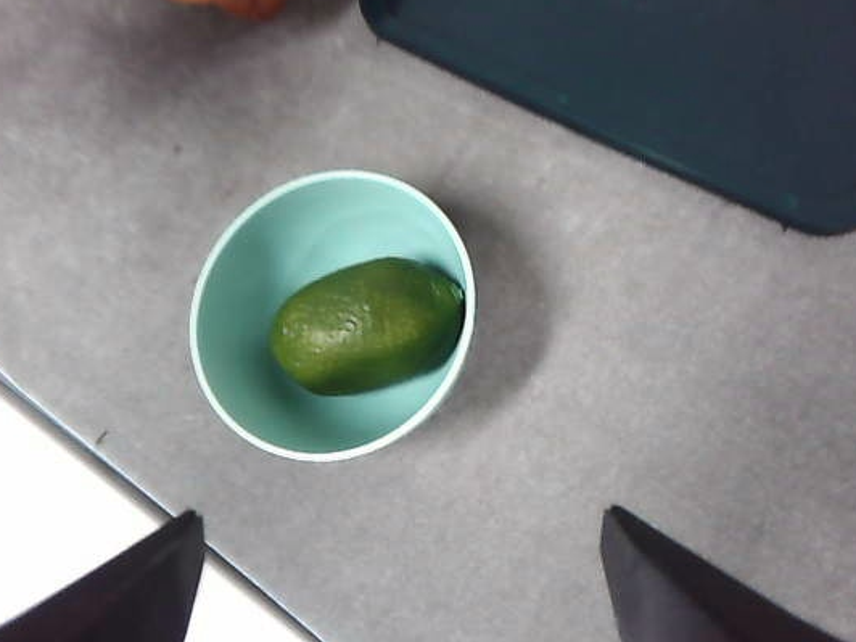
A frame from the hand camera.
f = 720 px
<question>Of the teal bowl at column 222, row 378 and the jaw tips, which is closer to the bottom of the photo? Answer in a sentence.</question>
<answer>The jaw tips are nearer the bottom of the photo than the teal bowl at column 222, row 378.</answer>
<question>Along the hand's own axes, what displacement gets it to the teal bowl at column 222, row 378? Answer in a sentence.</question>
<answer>Using the gripper's own axes, the move from the fingertips to the teal bowl at column 222, row 378 is 7 cm to the left, 4 cm down and 17 cm forward.</answer>
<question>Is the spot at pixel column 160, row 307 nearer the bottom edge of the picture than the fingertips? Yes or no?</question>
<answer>No.</answer>
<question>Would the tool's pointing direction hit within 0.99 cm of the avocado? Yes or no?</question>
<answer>No</answer>
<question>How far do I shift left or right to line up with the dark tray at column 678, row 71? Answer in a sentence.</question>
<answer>The lateral move that lines the hand up with the dark tray is 12 cm to the right.</answer>
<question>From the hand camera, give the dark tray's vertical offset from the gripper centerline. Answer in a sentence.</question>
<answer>The up/down move of the end effector in its own frame that lines it up with the dark tray is 7 cm up.</answer>
